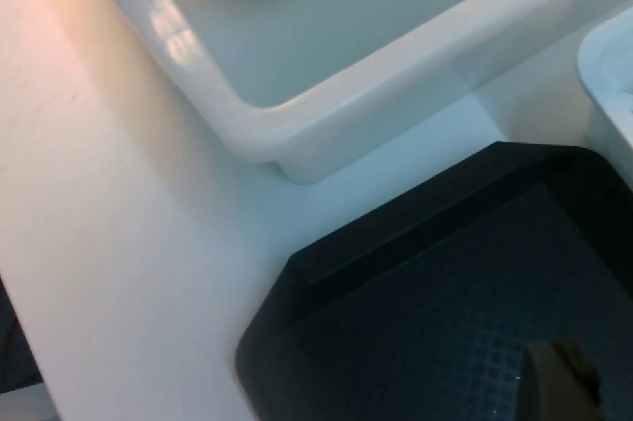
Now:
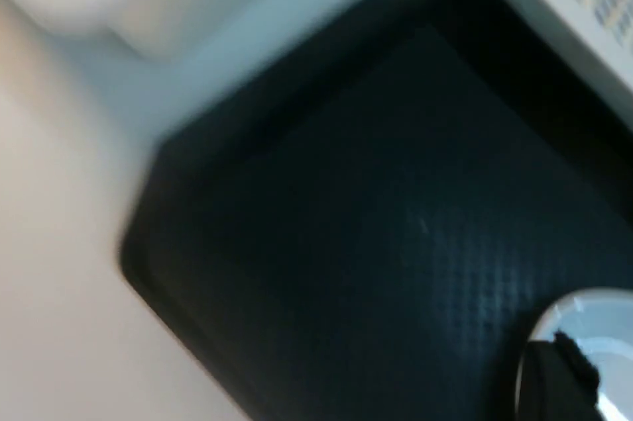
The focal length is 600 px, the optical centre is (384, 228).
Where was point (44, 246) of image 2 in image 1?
[174, 337]
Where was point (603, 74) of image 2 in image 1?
out of view
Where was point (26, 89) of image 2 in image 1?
[188, 199]
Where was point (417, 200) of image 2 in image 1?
[514, 348]
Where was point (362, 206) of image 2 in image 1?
[462, 346]
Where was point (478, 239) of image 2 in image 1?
hidden
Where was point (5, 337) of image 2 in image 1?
[123, 416]
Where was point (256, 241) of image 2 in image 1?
[359, 363]
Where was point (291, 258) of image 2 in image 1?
[389, 385]
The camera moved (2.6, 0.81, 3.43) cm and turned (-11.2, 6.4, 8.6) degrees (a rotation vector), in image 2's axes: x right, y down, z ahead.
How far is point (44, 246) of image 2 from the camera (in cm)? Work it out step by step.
Match in image 1: (174, 337)
Lens distortion: small
Corrected for the turn = (174, 337) rotated by (11.2, -6.4, -8.6) degrees = (112, 257)
Disparity in x = 112 − 44 = 68 px
Pixels from centre = 112 − 384 = -272 px
Depth = (focal length × move right − pixels from centre × move ahead) / disparity = (600 × 2.6 − (-272) × 3.43) / 68 = (1560 − (-932.96)) / 68 = 2492.96 / 68 = 36.7 cm
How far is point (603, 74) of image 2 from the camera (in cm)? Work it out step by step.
Match in image 1: out of view, so can't triangulate
Depth by eye ≈ 36.7 cm
